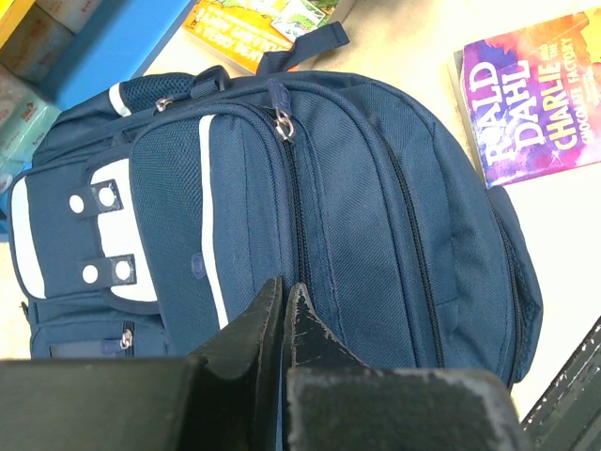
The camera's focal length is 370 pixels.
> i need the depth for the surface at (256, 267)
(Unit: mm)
165
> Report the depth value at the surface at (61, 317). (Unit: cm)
37.5
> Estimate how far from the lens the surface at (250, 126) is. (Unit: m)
0.171
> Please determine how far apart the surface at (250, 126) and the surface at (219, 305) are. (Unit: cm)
8.9
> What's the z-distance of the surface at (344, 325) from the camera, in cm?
16.3
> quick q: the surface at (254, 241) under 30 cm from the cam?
yes
